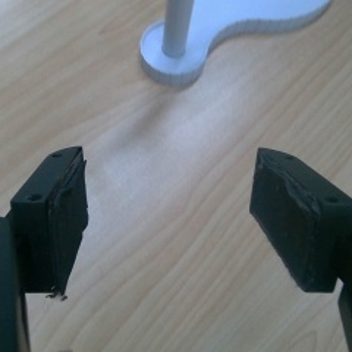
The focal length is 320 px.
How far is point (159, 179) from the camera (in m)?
0.25
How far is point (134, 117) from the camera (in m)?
0.27
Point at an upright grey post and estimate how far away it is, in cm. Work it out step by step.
Position in the image: (184, 44)
Edges: (165, 26), (188, 29)
Size in the image = √((188 − 165)² + (29 − 26)²) = 23 px
Real size ≈ 1.8 cm
Depth = focal length × real size / size in the image = 320 × 1.8 / 23 = 25.0 cm
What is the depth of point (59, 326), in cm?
21.3
